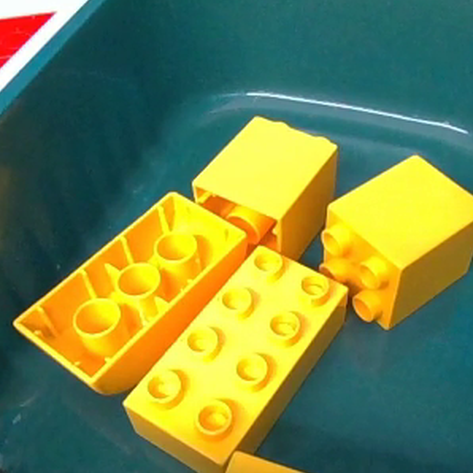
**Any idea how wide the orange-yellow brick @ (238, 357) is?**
About 1.4 inches.

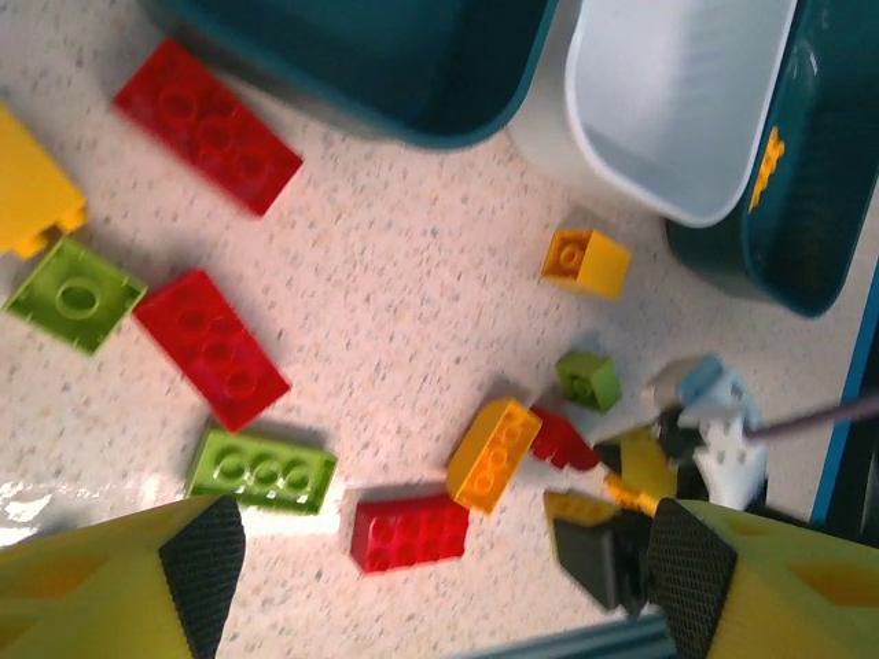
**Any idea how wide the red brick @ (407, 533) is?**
About 1.3 inches.

